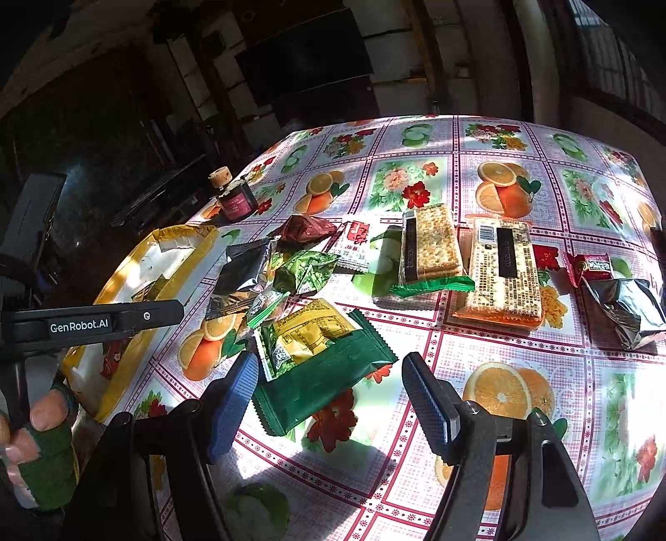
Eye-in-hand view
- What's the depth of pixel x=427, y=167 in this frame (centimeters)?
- About 27.8 centimeters from the camera.
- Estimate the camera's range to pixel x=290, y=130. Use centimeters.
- Depth: 212.2 centimeters.
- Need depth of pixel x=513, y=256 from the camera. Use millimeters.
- Around 158 millimeters.
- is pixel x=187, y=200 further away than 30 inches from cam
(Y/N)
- Y
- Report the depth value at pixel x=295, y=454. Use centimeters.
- The depth is 13.4 centimeters.
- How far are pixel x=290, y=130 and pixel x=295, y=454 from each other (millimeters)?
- Straight line: 2587 millimeters.
